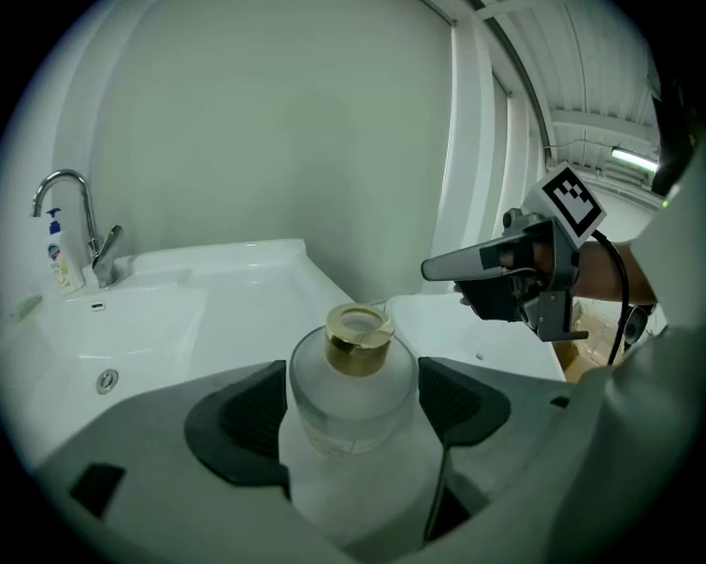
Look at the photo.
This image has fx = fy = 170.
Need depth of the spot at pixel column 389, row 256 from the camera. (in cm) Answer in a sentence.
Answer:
The spot at pixel column 389, row 256 has a depth from the camera of 82.6 centimeters.
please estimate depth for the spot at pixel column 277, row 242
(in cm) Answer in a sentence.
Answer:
The z-distance from the camera to the spot at pixel column 277, row 242 is 40.4 centimeters.
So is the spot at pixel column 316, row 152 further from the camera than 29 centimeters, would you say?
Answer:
Yep
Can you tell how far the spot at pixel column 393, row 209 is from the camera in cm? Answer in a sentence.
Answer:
From where the picture was taken, the spot at pixel column 393, row 209 is about 72.1 centimeters away.
